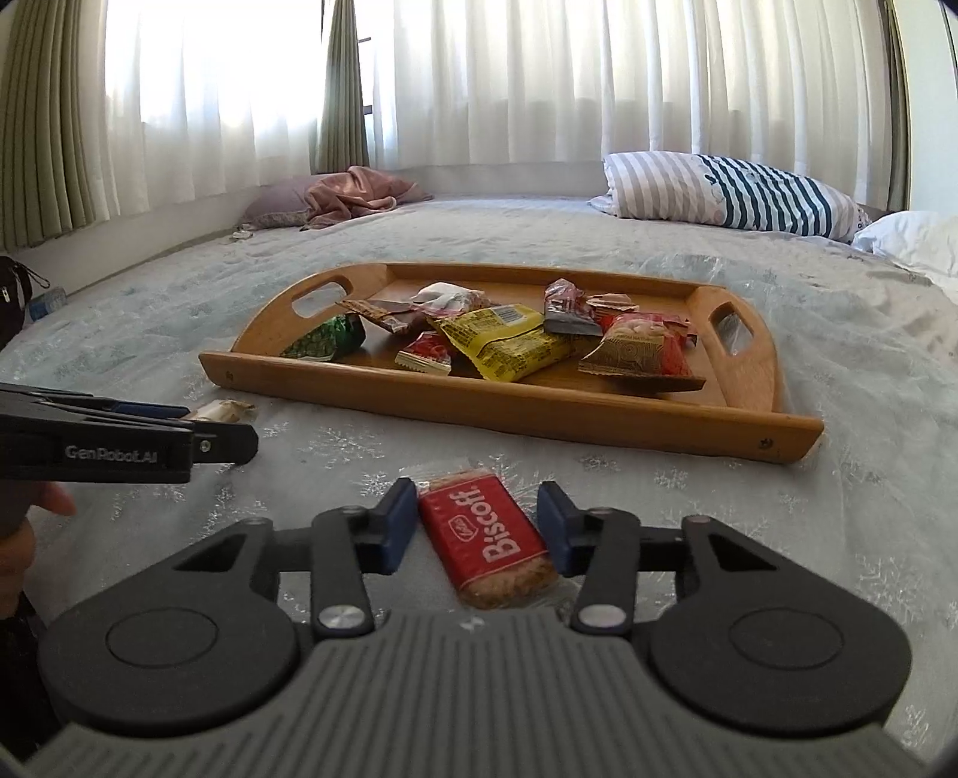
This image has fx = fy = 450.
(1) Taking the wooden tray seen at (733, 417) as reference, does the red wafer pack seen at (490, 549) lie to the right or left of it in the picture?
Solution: Left
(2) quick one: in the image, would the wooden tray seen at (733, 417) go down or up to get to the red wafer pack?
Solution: Down
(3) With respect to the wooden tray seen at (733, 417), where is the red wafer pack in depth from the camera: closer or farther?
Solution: Closer
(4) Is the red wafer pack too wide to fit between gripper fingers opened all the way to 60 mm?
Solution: No
